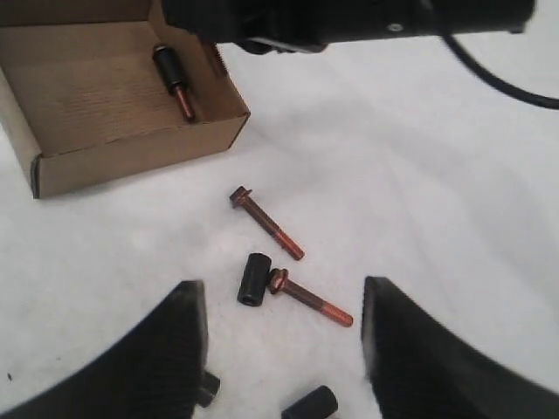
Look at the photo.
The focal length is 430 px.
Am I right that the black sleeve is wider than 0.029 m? nope
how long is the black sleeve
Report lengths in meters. 0.036 m
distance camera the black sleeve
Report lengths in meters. 0.294 m
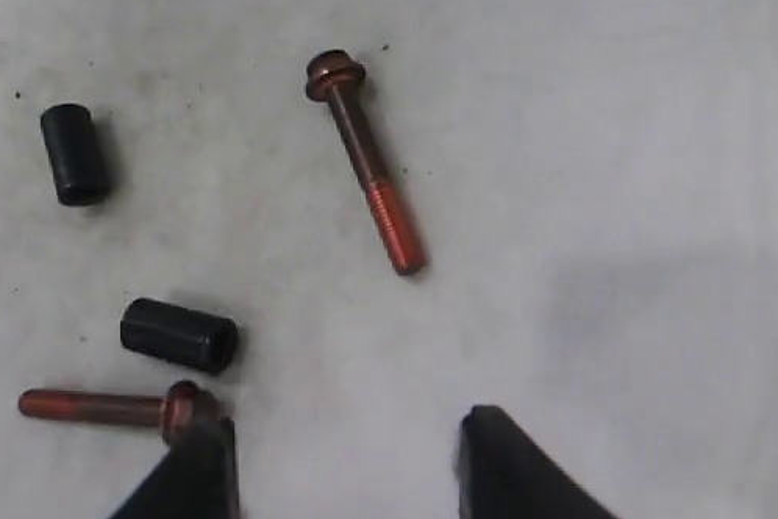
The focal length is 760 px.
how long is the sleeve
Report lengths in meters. 0.033 m
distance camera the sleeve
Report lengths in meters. 0.242 m
